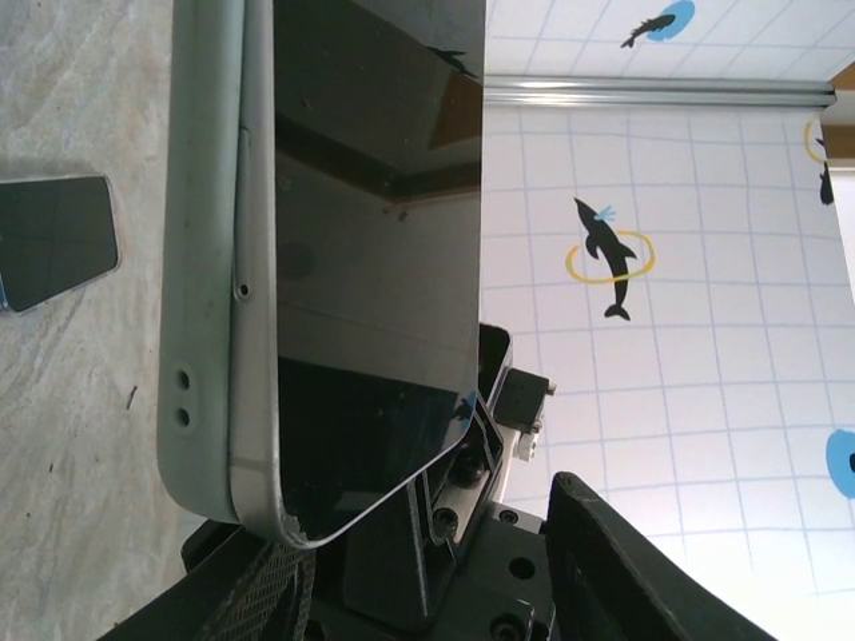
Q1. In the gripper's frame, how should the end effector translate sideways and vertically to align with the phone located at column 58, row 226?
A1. left 0.234 m, down 0.023 m

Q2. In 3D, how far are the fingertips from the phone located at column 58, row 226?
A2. 0.340 m

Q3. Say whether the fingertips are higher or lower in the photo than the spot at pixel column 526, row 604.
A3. higher

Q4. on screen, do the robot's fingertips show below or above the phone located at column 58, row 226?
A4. below

